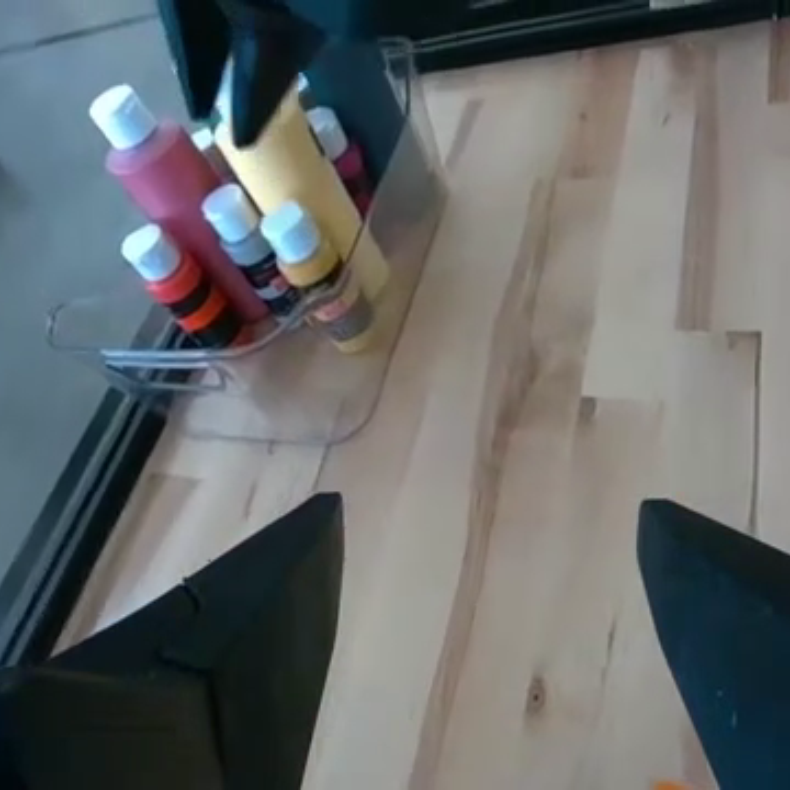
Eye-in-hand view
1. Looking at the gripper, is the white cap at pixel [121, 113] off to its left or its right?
left
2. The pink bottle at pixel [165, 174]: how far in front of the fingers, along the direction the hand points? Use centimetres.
32.5
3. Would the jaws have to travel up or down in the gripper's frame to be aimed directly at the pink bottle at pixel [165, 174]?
up
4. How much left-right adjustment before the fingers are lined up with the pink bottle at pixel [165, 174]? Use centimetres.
left: 16.0
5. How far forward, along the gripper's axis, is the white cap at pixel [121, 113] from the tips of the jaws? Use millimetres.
316
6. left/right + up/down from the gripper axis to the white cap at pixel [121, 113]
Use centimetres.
left: 17.7, up: 7.2
